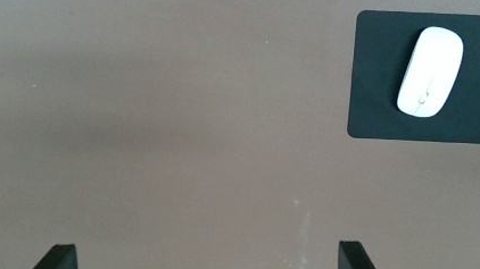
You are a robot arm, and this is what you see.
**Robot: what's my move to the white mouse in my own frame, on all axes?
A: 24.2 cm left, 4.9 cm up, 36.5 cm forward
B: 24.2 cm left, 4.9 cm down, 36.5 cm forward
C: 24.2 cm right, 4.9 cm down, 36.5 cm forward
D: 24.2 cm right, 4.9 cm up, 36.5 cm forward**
D: 24.2 cm right, 4.9 cm up, 36.5 cm forward

